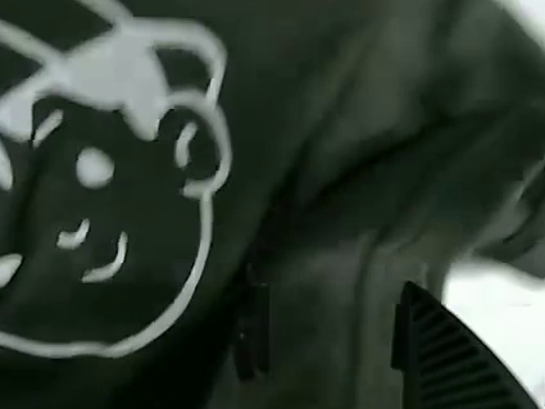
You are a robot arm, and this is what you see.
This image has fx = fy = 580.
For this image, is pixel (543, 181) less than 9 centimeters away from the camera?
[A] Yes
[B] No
B

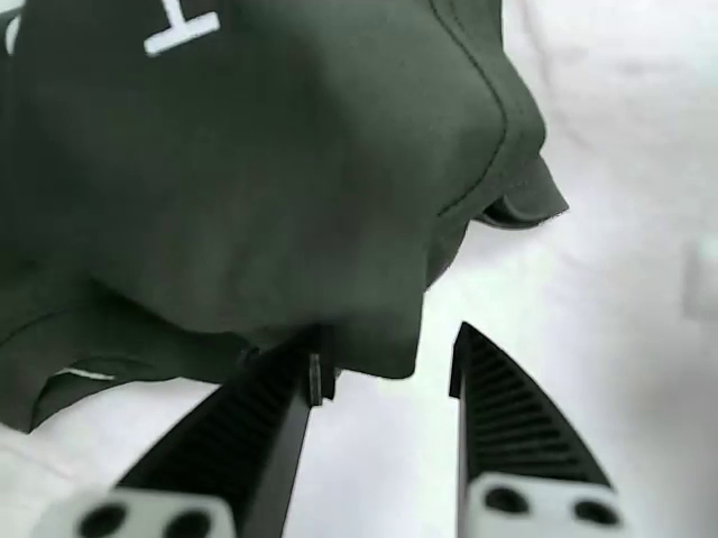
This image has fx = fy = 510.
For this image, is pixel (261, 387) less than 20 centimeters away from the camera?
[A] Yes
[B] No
A

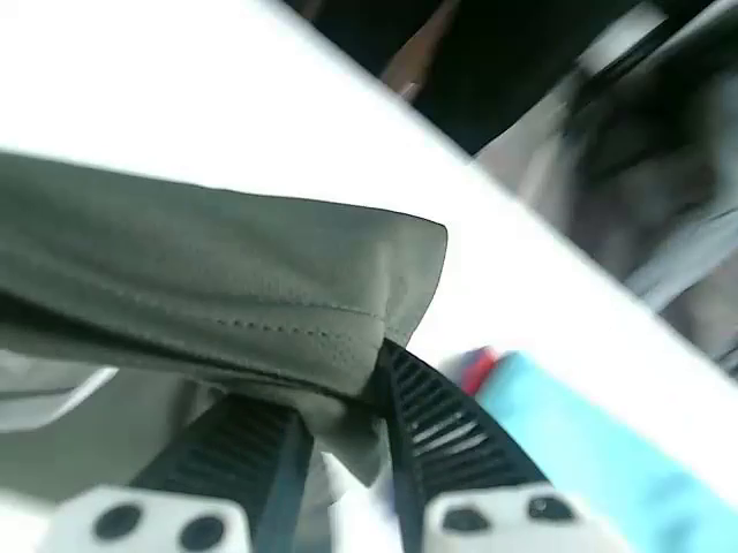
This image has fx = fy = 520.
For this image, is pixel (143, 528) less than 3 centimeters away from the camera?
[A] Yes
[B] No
B

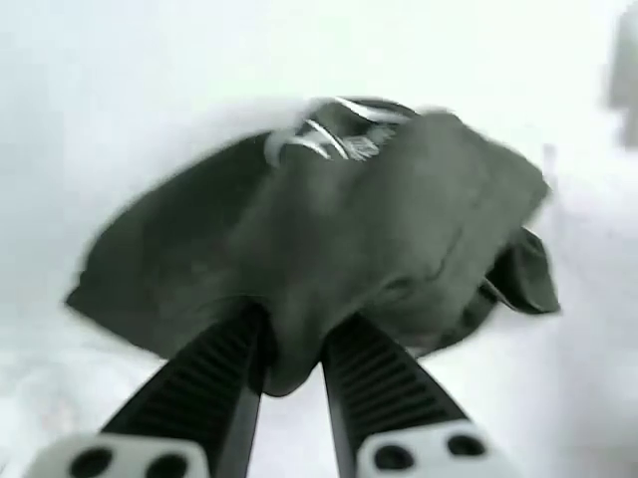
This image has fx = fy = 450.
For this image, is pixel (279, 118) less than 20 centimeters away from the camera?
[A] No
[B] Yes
A

